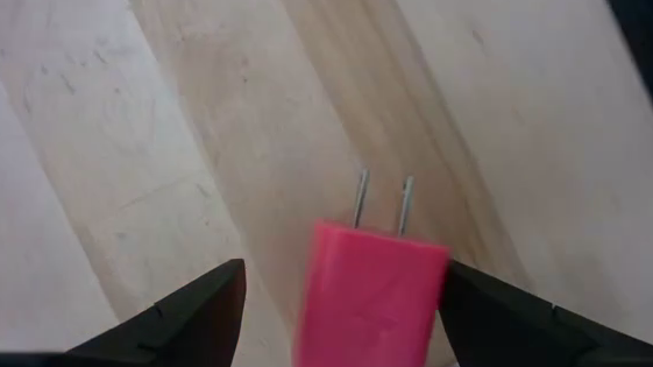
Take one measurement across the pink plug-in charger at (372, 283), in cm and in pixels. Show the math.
Actual size ~ 3.1 cm
Opposite edges: (309, 272), (439, 296)
Size in the image = sqrt((439 - 309)**2 + (296 - 272)**2) = 132 px
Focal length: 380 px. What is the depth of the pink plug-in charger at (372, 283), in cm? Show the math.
Distance = focal length * actual size / size in the image = 380 * 3.1 / 132 = 8.9 cm
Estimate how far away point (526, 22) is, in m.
0.118
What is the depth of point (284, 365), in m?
0.118
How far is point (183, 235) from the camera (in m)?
0.116
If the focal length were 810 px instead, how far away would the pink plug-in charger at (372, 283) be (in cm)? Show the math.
Distance = focal length * actual size / size in the image = 810 * 3.1 / 132 = 19.0 cm
